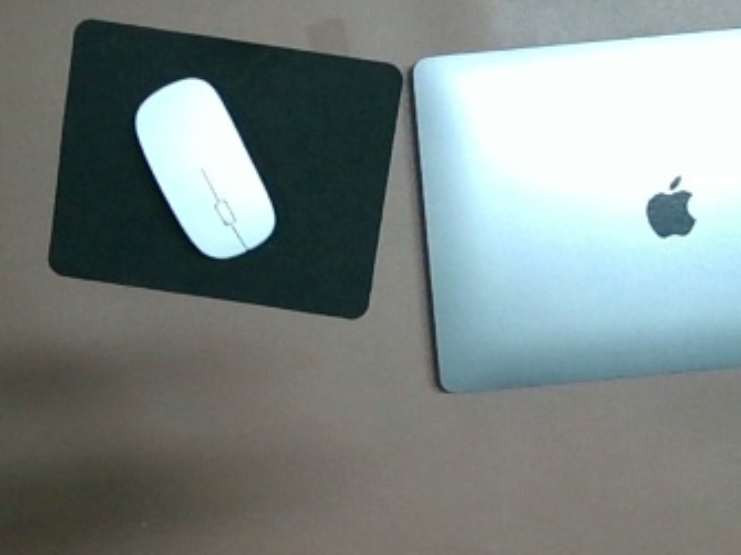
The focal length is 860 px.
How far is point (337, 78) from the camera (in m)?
0.534
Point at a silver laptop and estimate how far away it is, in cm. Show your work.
Pixel: (662, 204)
Edges: (655, 38), (685, 371)
Span in the image = sqrt((685 - 655)^2 + (371 - 38)^2) = 334 px
Real span ≈ 21.0 cm
Depth = focal length * real span / span in the image = 860 * 21.0 / 334 = 54.1 cm
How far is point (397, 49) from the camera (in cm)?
53.2
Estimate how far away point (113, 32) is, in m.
0.531
